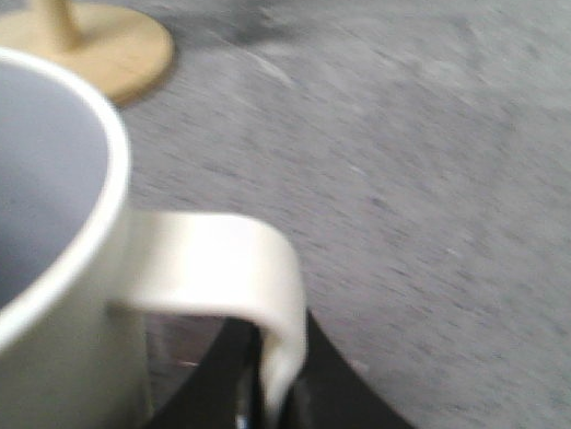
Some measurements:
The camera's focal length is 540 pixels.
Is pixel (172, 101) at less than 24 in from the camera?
Yes.
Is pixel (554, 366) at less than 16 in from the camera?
Yes.
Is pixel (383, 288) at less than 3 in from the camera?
No.
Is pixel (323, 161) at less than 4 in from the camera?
No.
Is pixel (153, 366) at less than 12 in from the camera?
Yes.
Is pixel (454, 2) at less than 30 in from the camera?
Yes.
